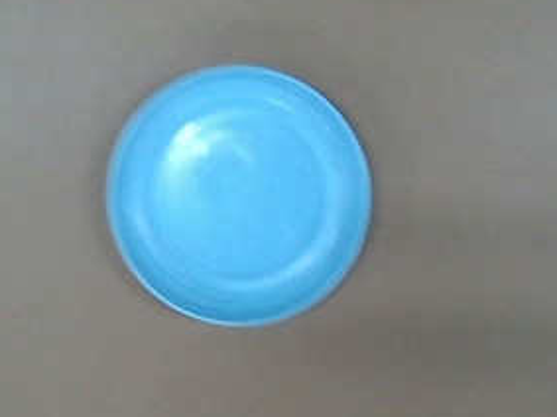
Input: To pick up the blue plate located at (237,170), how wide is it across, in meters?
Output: roughly 0.202 m
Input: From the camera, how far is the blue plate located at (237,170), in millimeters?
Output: roughly 602 mm
